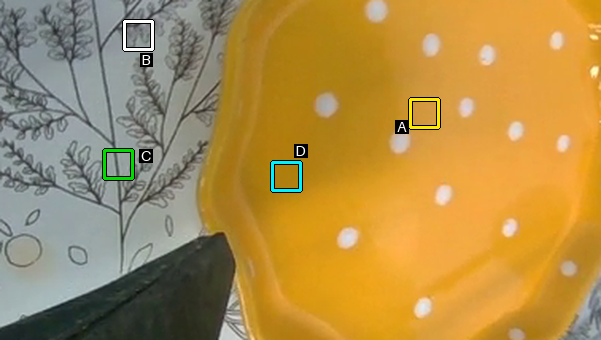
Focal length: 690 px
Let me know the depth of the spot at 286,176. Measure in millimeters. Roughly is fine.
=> 222
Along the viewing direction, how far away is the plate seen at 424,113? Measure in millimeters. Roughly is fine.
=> 242
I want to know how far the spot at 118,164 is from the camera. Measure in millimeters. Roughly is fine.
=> 211
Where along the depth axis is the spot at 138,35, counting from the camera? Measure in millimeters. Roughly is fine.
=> 206
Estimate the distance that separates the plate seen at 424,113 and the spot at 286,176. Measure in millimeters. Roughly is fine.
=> 57
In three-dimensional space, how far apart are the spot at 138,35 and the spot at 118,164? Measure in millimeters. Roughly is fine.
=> 37
